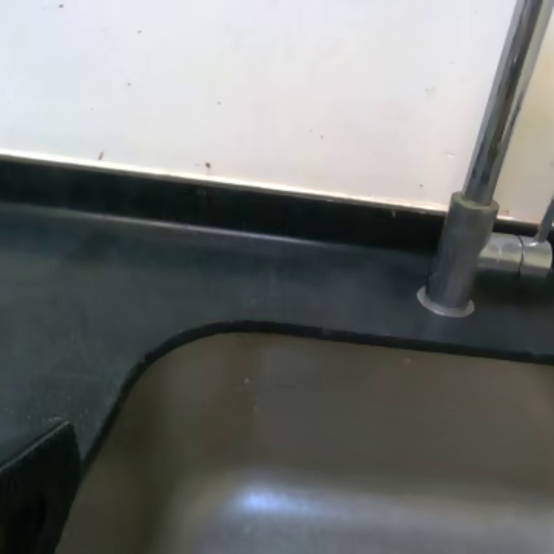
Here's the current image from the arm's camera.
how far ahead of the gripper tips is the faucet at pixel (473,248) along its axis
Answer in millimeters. 274 millimeters
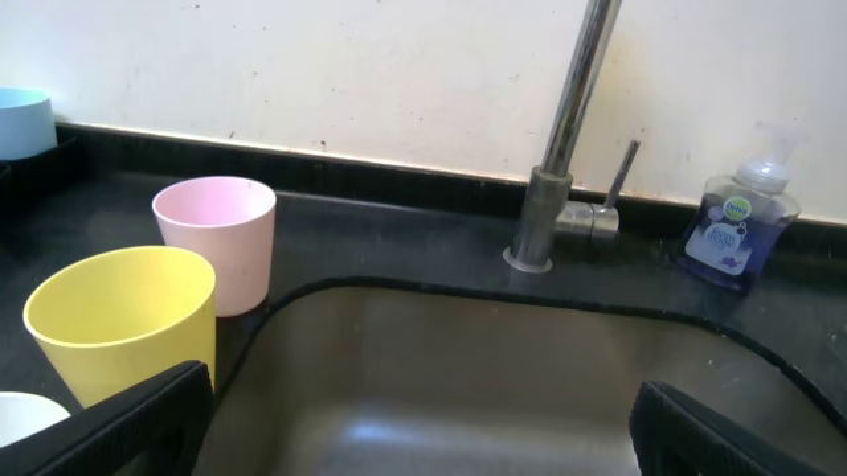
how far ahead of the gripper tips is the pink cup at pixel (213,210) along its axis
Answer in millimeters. 201 millimeters
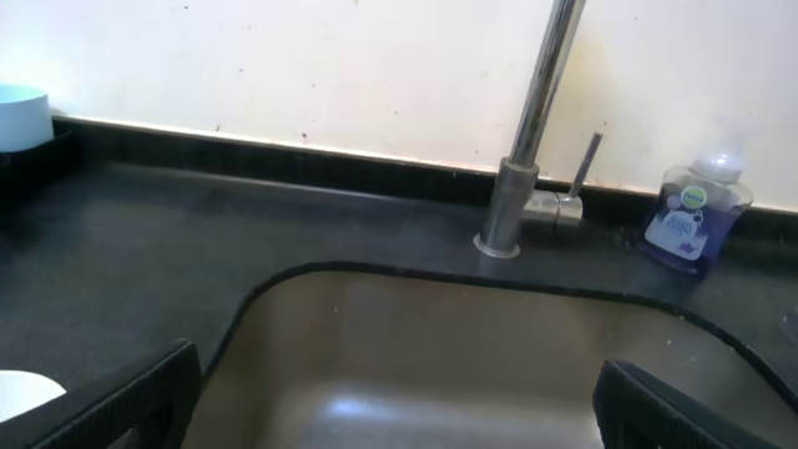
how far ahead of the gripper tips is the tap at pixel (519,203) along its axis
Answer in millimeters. 274 millimeters
